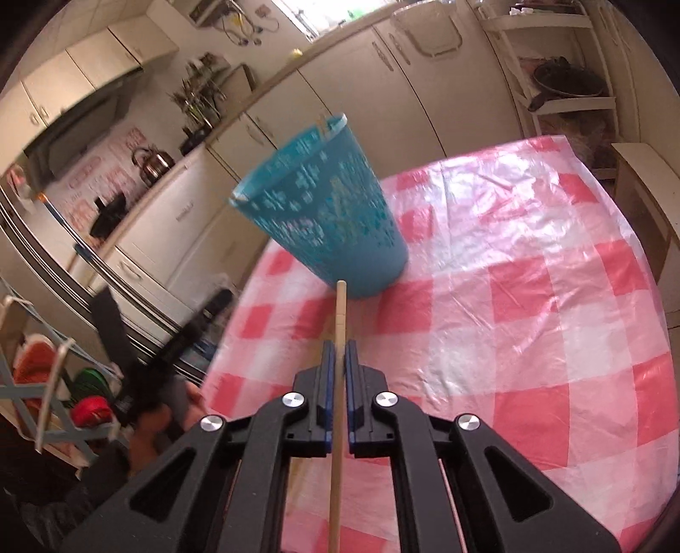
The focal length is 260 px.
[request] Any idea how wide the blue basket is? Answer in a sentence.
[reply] A gripper closing on the blue basket needs an opening of about 0.102 m.
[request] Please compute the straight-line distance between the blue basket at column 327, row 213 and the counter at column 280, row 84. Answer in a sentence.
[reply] Between the blue basket and the counter, the distance is 1.088 m.
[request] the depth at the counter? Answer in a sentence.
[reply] The camera sees the counter at a depth of 0.867 m.
